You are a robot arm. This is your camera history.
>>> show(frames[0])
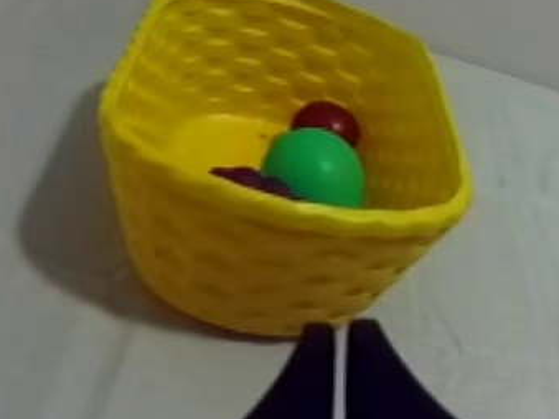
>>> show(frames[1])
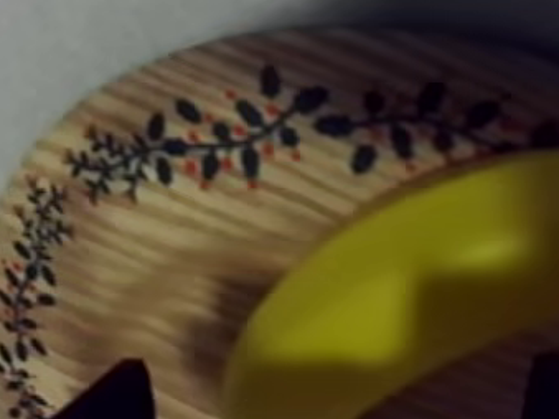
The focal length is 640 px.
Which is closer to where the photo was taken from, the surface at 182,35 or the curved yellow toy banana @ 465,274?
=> the curved yellow toy banana @ 465,274
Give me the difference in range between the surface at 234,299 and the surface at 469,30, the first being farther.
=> ~4 centimeters
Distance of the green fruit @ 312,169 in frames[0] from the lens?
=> ~36 centimeters
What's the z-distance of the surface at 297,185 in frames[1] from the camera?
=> ~15 centimeters
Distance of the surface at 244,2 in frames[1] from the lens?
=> ~15 centimeters
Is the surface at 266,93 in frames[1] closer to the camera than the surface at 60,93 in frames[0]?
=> yes
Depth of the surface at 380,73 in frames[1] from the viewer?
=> ~13 centimeters
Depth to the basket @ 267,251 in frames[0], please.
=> ~28 centimeters
